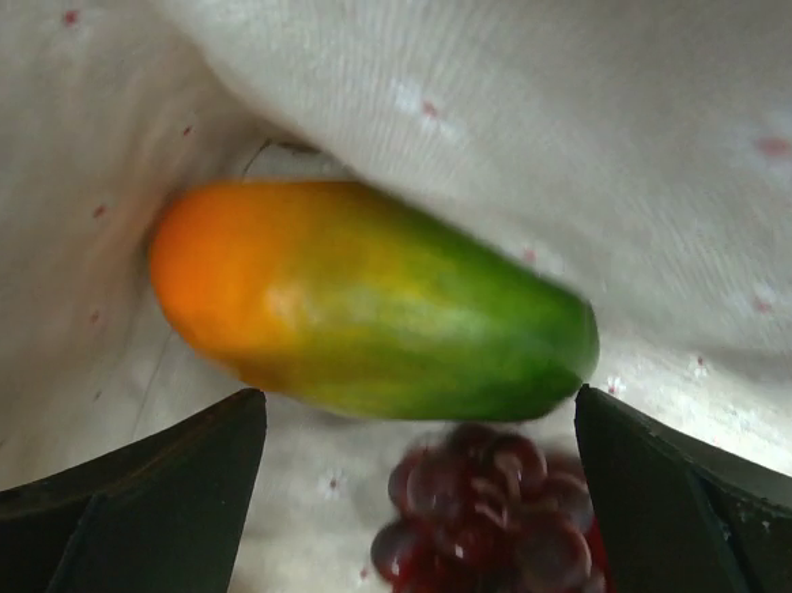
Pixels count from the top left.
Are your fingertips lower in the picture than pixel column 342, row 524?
No.
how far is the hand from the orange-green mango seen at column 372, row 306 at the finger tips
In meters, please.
0.037 m.
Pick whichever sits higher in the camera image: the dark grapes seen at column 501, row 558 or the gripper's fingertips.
The gripper's fingertips.
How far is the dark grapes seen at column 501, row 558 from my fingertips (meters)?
0.051 m.
